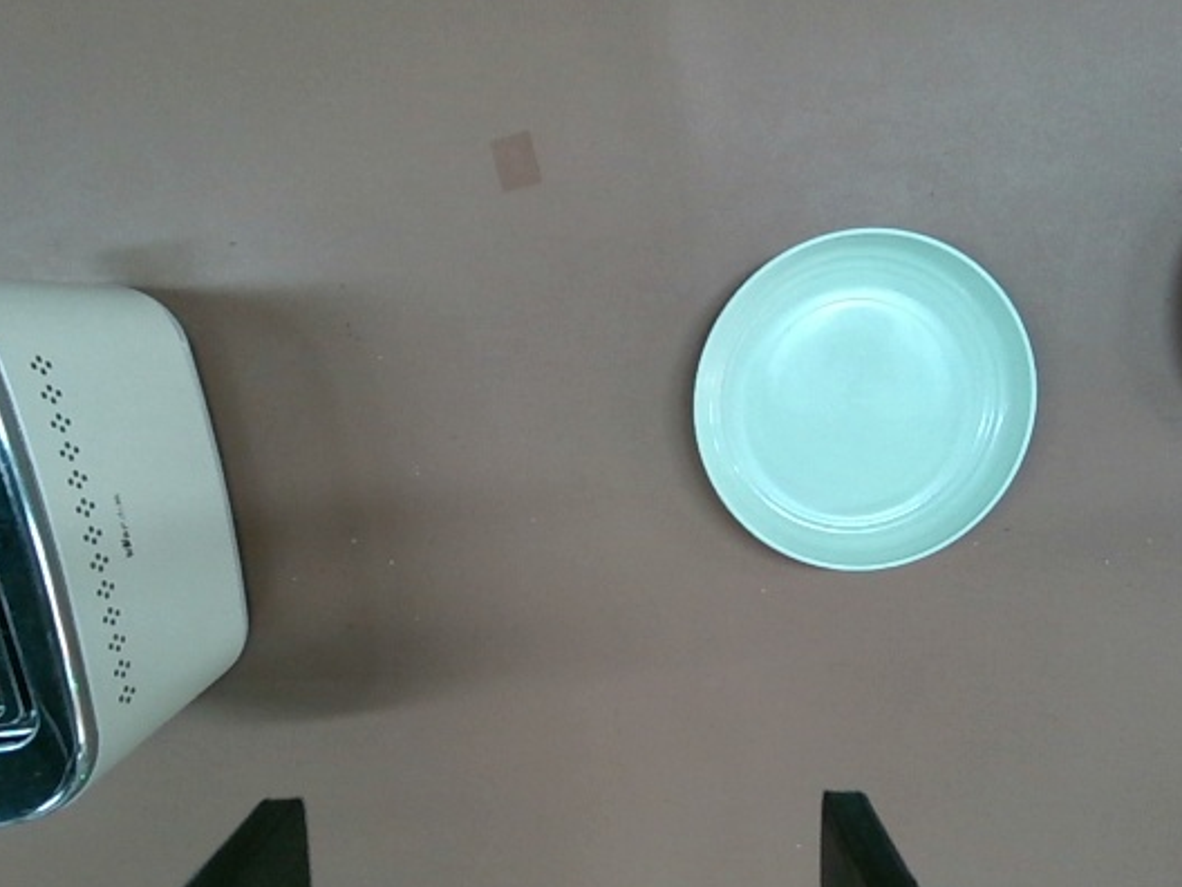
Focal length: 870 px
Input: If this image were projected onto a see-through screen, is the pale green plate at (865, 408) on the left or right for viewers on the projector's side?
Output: right
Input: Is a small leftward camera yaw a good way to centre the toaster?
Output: yes
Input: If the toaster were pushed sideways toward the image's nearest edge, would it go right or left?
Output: left
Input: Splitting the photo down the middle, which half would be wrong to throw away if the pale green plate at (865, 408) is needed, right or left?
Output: right
